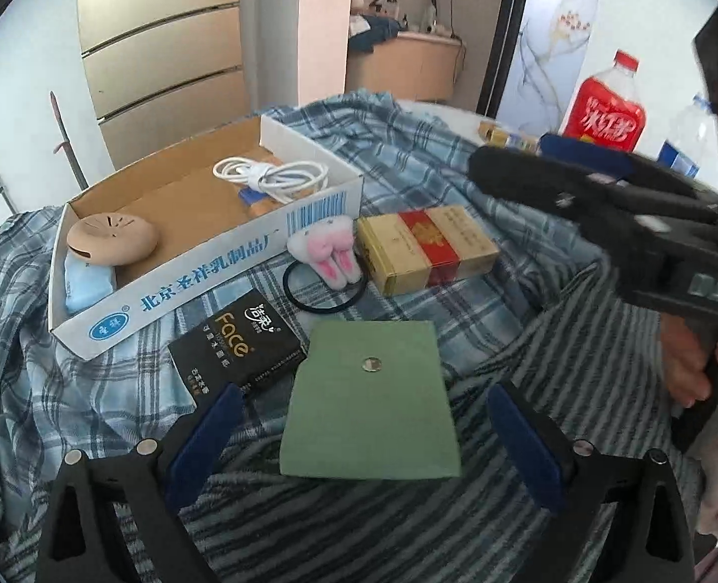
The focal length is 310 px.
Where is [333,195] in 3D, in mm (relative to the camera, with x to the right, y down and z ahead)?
(-18, -66, 205)

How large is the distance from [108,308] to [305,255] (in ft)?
0.42

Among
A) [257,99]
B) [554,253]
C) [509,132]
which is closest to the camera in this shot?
[554,253]

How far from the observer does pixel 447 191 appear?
259 millimetres

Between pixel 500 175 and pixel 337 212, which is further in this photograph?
pixel 337 212

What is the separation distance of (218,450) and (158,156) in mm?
295

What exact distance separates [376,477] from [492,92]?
83.71 inches

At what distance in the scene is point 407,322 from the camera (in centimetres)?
17.2

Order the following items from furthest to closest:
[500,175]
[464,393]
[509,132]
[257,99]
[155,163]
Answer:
1. [257,99]
2. [509,132]
3. [155,163]
4. [464,393]
5. [500,175]

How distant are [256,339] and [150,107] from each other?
1001 millimetres

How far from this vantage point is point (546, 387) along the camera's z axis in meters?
0.13

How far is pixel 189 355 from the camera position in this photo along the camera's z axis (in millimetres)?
138

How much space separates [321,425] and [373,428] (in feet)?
0.07

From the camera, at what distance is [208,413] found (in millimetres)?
83

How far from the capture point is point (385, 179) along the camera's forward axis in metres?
0.28

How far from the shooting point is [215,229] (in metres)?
0.23

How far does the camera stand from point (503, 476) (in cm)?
10.3

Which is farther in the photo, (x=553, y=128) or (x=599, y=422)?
(x=553, y=128)

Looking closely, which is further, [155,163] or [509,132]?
[509,132]

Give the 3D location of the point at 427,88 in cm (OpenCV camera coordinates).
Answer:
(37.8, -114.4, 142.1)

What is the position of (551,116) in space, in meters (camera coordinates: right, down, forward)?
(1.128, -1.037, 1.326)

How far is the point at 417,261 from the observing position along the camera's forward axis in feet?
0.60

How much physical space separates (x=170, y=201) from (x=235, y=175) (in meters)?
0.09
